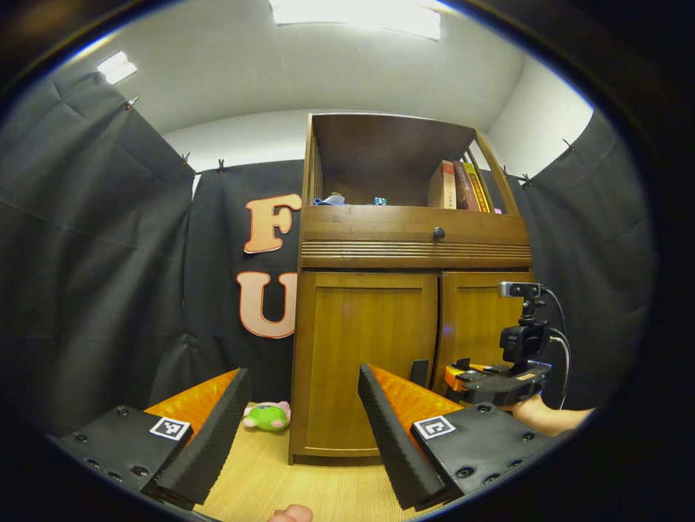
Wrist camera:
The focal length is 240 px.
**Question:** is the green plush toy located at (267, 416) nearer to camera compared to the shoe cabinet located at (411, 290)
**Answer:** No

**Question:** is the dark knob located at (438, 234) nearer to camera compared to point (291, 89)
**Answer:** Yes

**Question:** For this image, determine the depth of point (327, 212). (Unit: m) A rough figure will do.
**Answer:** 0.48 meters

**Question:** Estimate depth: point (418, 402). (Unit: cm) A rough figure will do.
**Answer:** 10 centimeters

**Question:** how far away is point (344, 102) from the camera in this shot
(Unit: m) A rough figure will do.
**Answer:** 1.83 meters

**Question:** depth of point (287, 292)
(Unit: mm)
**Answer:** 898 millimeters

